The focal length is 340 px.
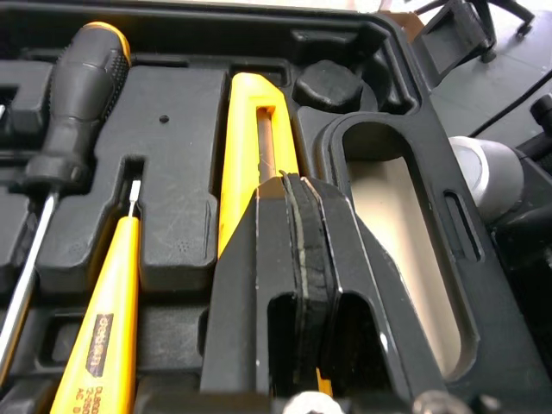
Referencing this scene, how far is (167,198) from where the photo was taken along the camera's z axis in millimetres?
102

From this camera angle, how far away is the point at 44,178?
102 mm

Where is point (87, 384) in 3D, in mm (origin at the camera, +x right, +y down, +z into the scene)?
(-41, 39, 72)

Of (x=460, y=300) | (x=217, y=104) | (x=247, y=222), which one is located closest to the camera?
(x=247, y=222)

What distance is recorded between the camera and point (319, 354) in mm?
62

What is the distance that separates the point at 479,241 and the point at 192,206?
8.8cm

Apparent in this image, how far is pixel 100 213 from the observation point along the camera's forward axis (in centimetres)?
9.8

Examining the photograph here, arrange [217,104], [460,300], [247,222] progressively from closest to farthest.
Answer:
[247,222]
[460,300]
[217,104]

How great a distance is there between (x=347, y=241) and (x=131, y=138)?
8.8 cm

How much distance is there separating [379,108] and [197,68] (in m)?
0.084

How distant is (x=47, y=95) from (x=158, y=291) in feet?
0.294

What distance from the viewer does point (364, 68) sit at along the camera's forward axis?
0.167 metres

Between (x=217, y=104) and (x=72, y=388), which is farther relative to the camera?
(x=217, y=104)

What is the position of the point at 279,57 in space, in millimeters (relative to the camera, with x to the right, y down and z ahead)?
(0, -69, 159)

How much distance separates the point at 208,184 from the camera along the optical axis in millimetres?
107

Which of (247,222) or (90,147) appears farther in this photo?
(90,147)

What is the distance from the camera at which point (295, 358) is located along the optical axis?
0.061 m

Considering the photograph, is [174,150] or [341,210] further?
[174,150]

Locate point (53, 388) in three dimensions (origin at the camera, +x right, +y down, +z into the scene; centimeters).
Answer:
(-5.2, 4.2, 7.7)

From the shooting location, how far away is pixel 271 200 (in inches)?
2.88

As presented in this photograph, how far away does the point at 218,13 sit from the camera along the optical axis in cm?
14.4
